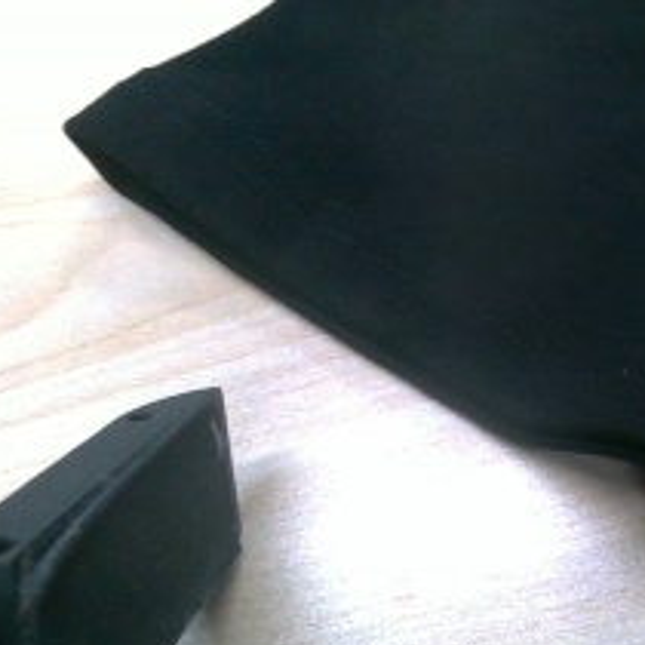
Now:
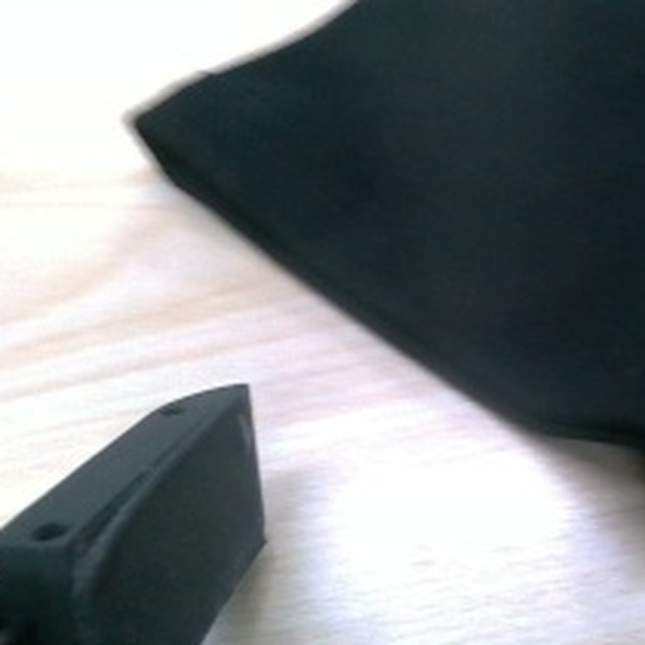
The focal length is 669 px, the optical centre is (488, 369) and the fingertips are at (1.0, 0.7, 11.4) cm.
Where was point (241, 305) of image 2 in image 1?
[200, 322]
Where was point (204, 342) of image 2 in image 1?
[161, 365]
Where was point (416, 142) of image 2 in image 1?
[381, 130]
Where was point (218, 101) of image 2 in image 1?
[159, 99]
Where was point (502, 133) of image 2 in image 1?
[475, 113]
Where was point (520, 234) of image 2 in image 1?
[499, 224]
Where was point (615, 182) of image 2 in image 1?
[602, 158]
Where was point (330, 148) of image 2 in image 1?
[286, 144]
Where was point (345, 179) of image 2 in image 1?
[305, 177]
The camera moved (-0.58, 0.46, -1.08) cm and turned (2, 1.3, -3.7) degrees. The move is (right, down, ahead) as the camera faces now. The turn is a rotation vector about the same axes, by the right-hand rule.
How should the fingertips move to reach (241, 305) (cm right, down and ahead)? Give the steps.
Match in image 1: (200, 322)
Lens distortion: small
Without the rotation = (200, 322) rotated by (-2, -1.3, 3.7) degrees = (185, 326)
Parallax in x = 185 − 241 = -56 px
Pixels from centre = 185 − 488 = -303 px
Depth = (focal length × move right − pixels from centre × move ahead) ÷ parallax = (669 × (-0.58) − (-303) × (-1.08)) ÷ (-56) = (-388.02 − 327.24) ÷ (-56) = -715.26 ÷ (-56) = 12.8 cm
Right of the camera = (x − centre x) × depth ÷ focal length = (241 − 488) × 12.8 ÷ 669 = -4.7 cm
Down from the camera = (y − centre y) × depth ÷ focal length = (305 − 369) × 12.8 ÷ 669 = -1.2 cm
Offset = (right, down, depth) − fingertips = (-4.7, -1.2, 12.8) − (1.0, 0.7, 11.4) = (-5.7, -1.9, 1.4) cm
Would closing now pinch that exact spot? no
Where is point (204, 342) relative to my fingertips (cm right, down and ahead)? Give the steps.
Match in image 1: (161, 365)
Lens distortion: small
Without the rotation = (161, 365) rotated by (-2, -1.3, 3.7) degrees = (142, 367)
Parallax in x = 142 − 204 = -62 px
Pixels from centre = 142 − 488 = -346 px
Depth = (focal length × move right − pixels from centre × move ahead) ÷ parallax = (669 × (-0.58) − (-346) × (-1.08)) ÷ (-62) = (-388.02 − 373.68) ÷ (-62) = -761.7 ÷ (-62) = 12.3 cm
Right of the camera = (x − centre x) × depth ÷ focal length = (204 − 488) × 12.3 ÷ 669 = -5.2 cm
Down from the camera = (y − centre y) × depth ÷ focal length = (342 − 369) × 12.3 ÷ 669 = -0.5 cm
Offset = (right, down, depth) − fingertips = (-5.2, -0.5, 12.3) − (1.0, 0.7, 11.4) = (-6.2, -1.2, 0.9) cm
Would closing now pinch that exact spot? no
